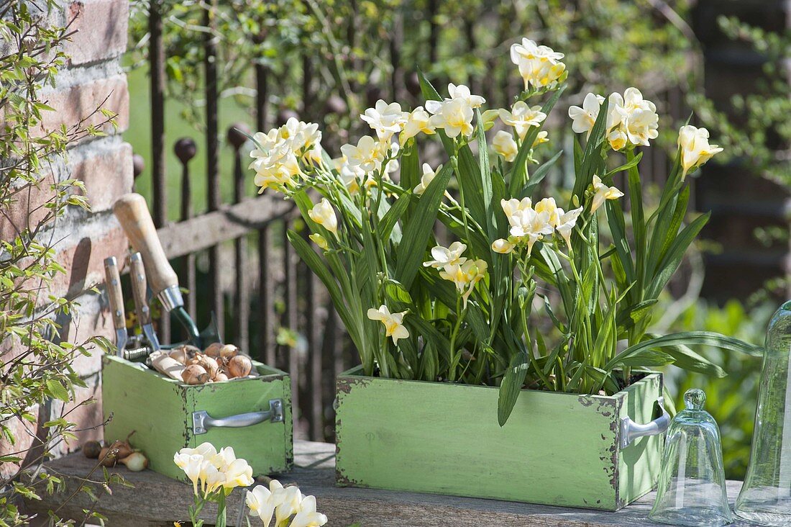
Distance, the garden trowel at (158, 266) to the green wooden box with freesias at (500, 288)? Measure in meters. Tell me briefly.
I'd say 0.41 meters.
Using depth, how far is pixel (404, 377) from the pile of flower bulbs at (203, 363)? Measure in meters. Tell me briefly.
0.22 meters
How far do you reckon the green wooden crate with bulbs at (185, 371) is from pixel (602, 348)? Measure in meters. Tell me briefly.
Just about 0.44 meters.
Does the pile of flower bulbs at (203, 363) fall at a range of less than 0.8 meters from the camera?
Nope
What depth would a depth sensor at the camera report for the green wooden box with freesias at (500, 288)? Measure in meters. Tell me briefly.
The green wooden box with freesias at (500, 288) sits about 1.46 meters away.
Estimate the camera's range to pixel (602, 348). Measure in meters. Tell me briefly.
Pixel (602, 348) sits about 1.46 meters away.
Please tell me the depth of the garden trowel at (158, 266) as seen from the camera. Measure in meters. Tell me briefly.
1.62 meters or so.
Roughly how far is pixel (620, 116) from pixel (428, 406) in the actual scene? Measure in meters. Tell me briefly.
About 0.36 meters, straight-line.
